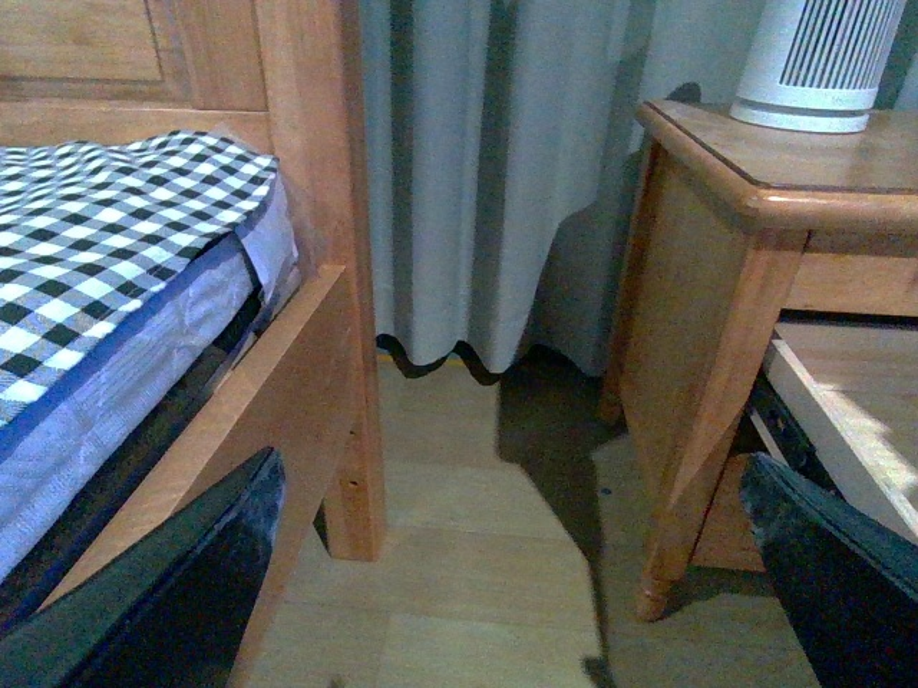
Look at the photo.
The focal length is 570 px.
<question>How far does the hand have to reach forward to get level with the quilted blue-grey mattress at (101, 403)?</question>
<answer>11.8 centimeters</answer>
<question>How much approach distance remains between the fingertips and the black-and-white checked sheet at (116, 231)?</question>
<answer>20.2 centimeters</answer>
